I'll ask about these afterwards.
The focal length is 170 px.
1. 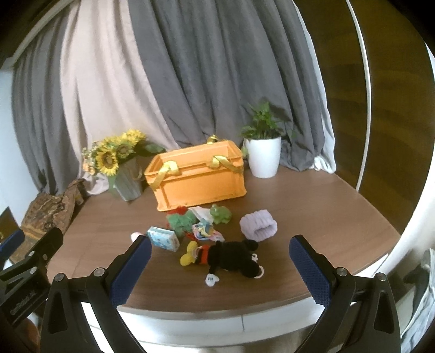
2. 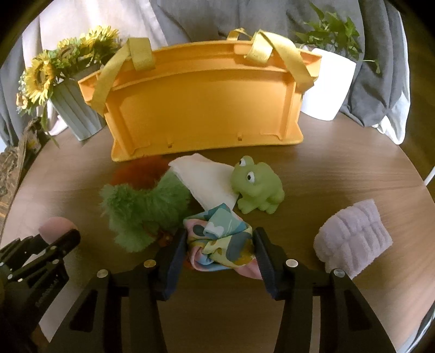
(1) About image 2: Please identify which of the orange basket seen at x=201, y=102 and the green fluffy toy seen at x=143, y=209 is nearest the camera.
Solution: the green fluffy toy
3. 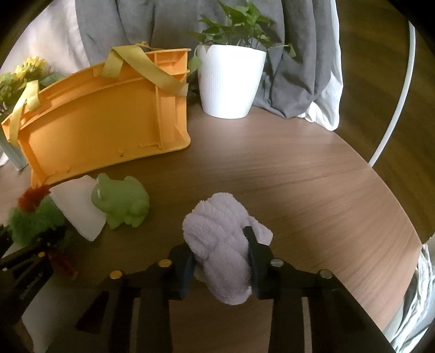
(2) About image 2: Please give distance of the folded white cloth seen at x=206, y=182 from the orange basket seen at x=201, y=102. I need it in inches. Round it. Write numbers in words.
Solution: four inches
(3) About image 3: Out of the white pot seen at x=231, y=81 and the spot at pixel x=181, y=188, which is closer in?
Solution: the spot at pixel x=181, y=188
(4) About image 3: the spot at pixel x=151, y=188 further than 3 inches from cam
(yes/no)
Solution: yes
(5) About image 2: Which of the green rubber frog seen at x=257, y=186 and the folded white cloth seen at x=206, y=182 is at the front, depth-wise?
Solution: the green rubber frog
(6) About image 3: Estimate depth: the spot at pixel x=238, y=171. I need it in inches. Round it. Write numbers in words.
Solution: eight inches
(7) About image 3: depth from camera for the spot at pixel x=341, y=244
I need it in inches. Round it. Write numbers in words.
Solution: six inches
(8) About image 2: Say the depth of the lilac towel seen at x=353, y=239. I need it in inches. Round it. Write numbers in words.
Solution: four inches
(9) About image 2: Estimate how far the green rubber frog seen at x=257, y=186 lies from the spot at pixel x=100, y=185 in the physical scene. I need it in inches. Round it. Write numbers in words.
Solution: eight inches
